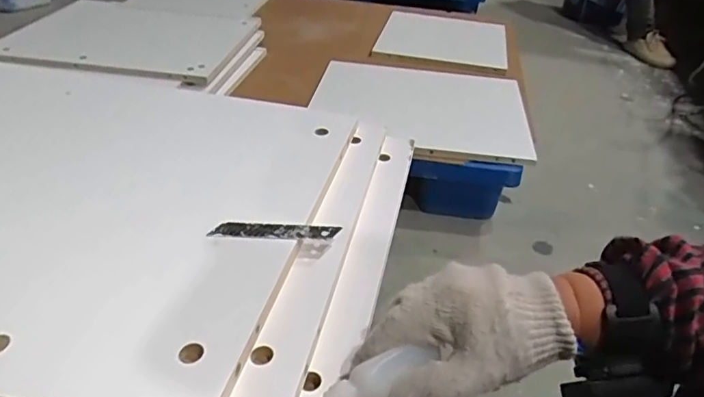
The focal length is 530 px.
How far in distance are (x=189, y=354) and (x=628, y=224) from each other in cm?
107.2

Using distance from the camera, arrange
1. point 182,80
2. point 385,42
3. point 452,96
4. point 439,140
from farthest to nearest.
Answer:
1. point 385,42
2. point 439,140
3. point 452,96
4. point 182,80

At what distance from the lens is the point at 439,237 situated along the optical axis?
3.506 feet

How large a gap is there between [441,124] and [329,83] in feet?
1.166

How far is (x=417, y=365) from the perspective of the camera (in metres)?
0.328

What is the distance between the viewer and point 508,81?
1.339 m

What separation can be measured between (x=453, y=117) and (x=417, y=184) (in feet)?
1.645

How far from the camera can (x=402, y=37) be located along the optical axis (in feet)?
6.228

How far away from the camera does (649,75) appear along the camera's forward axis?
74.45 inches

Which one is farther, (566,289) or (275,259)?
(275,259)

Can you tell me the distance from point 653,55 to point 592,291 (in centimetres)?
200.2

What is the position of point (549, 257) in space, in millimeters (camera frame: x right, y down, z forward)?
(399, 118, 1049)

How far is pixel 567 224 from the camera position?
3.709 ft

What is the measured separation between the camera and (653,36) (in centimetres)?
197.6

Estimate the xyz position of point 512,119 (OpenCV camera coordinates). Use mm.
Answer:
(457, -224, 1464)

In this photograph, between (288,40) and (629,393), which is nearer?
(629,393)

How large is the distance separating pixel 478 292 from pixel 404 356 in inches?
2.36

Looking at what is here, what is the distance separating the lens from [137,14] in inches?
58.75

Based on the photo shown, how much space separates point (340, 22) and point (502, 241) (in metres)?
0.932

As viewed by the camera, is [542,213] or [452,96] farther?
[452,96]

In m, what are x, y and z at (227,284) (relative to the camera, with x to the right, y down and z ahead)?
(-0.089, 0.061, 0.398)

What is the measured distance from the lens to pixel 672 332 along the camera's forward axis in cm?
32.0

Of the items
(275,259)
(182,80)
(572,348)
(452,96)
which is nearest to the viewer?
(572,348)
